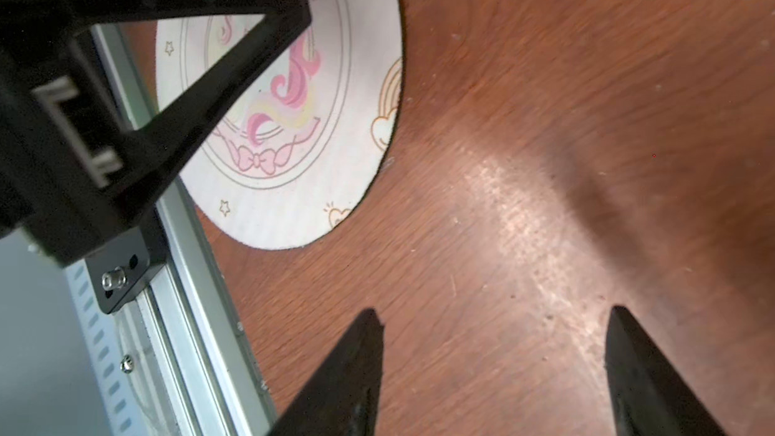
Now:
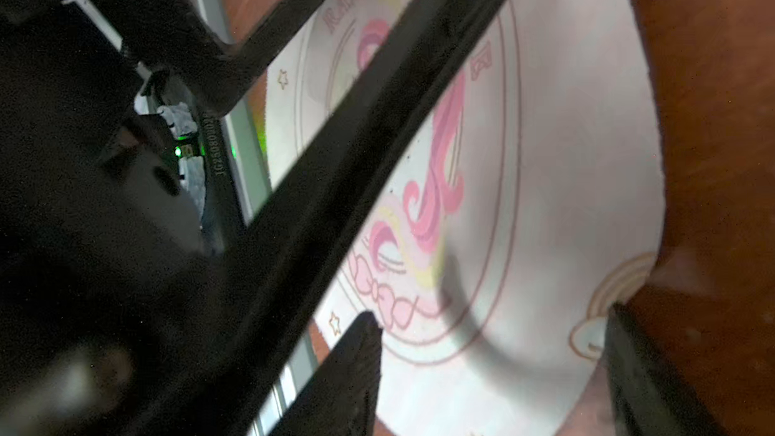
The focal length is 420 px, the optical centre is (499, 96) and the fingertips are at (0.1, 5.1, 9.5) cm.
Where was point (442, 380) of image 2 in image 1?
[309, 180]
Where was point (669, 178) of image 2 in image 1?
[401, 18]
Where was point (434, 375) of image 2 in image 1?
[304, 179]
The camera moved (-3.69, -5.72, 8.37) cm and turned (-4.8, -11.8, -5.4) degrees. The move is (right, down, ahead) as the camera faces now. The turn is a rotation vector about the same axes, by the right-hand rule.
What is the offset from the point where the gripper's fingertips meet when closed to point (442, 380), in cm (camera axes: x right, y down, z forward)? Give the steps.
In image 1: (309, 180)
Lens distortion: small
Without the rotation = (309, 180) rotated by (4.8, 11.8, 5.4) degrees = (402, 127)
Disparity in y = 127 - 380 = -253 px
Pixels from centre = 127 - 96 = 31 px
Depth = (focal length × move down - pixels from centre × move ahead) / disparity = (420 × (-5.72) - 31 × 8.37) / (-253) = (-2402.4 - 259.47) / (-253) = -2661.87 / (-253) = 10.5 cm
Right of the camera ≈ -1.4 cm
Down from the camera ≈ 6.6 cm
Offset = (right, down, depth) - fingertips = (-1.4, 6.6, 10.5) - (0.1, 5.1, 9.5) = (-1.5, 1.5, 1.0) cm
Would the fingertips close on that exact spot? no
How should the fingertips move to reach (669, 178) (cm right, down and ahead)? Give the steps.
In image 1: (401, 18)
Lens distortion: small, but non-square pixels can throw off triangulation
Estimated depth ≈ 8.2 cm
Right of the camera = (x - centre x) × depth / focal length = (669 - 499) × 8.2 / 420 = 3.3 cm
Down from the camera = (y - centre y) × depth / focal length = (178 - 96) × 8.2 / 420 = 1.6 cm
Offset = (right, down, depth) - fingertips = (3.3, 1.6, 8.2) - (0.1, 5.1, 9.5) = (3.2, -3.5, -1.3) cm
Would the fingertips close on that exact spot? no
